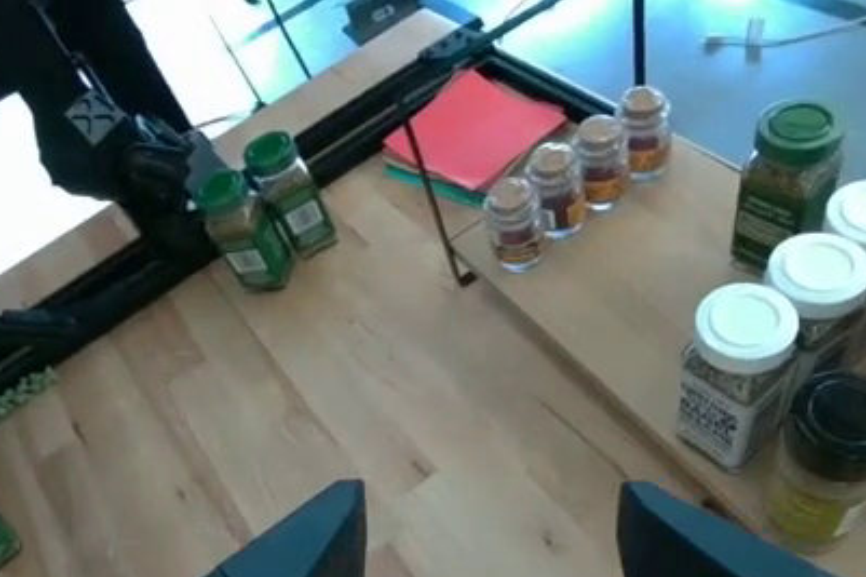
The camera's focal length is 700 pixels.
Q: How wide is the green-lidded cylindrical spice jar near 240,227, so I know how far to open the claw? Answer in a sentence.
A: The span of the green-lidded cylindrical spice jar near 240,227 from edge to edge is 4.9 cm.
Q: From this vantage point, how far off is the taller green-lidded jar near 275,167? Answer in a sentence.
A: Seen from the camera, the taller green-lidded jar near 275,167 lies at a depth of 57.7 cm.
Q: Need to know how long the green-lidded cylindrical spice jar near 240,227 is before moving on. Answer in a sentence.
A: At full length, the green-lidded cylindrical spice jar near 240,227 measures close to 10.6 cm.
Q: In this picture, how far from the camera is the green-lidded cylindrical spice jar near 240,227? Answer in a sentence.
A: The camera is separated from the green-lidded cylindrical spice jar near 240,227 by 57.8 cm.
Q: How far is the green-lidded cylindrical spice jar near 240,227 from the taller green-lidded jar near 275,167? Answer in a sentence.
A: From the green-lidded cylindrical spice jar near 240,227 to the taller green-lidded jar near 275,167 it is 5.7 cm.
